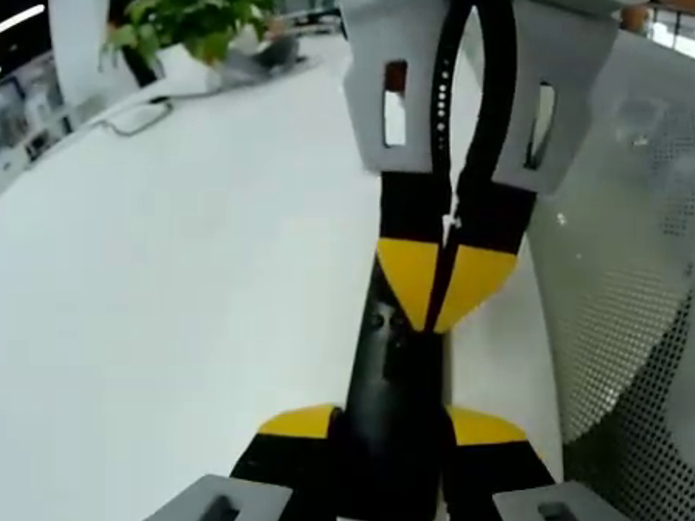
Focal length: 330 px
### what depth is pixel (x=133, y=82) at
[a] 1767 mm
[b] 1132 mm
b

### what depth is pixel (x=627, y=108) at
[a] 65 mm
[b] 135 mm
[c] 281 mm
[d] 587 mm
b

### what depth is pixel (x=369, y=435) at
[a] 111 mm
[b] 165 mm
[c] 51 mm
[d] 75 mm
a

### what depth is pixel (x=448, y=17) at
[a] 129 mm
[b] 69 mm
b

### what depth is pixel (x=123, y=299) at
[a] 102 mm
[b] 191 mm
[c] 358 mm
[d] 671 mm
b

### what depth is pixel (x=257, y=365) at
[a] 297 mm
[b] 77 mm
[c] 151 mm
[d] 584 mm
c

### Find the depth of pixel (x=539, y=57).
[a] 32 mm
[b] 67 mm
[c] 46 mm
b

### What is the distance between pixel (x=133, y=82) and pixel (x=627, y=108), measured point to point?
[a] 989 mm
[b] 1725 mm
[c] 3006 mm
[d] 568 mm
b

